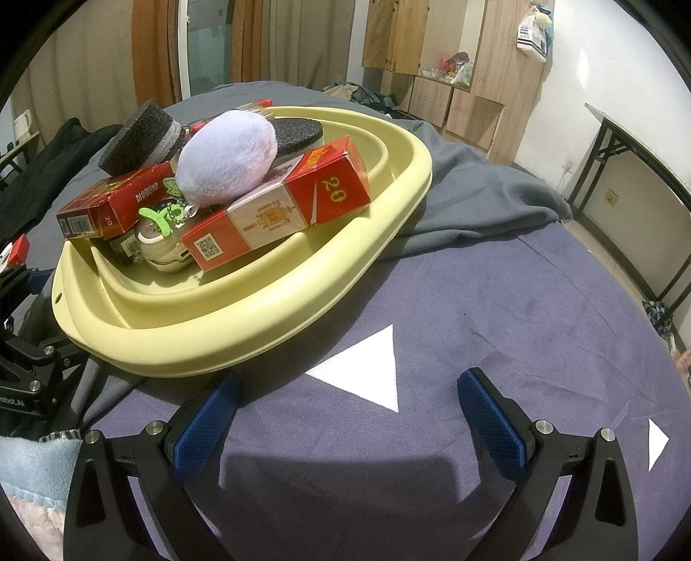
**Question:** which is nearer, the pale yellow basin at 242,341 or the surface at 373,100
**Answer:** pale yellow basin at 242,341

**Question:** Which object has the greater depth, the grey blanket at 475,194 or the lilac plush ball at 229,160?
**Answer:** grey blanket

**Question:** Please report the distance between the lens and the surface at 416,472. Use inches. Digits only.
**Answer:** 3.6

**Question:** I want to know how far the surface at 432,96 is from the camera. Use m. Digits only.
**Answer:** 1.414

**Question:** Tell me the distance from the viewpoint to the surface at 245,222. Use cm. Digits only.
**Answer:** 11.0

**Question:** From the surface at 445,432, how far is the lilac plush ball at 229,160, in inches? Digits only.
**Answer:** 6.1

